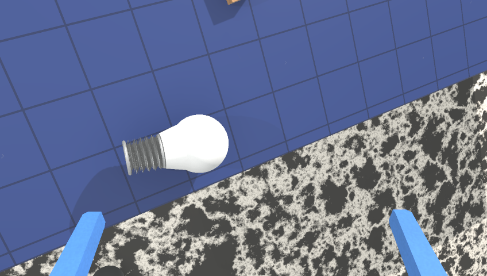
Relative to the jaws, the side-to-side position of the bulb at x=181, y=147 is 4.4 cm to the left.
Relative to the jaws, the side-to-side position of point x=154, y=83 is 6.9 cm to the left.
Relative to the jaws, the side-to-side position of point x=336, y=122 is 8.7 cm to the right.
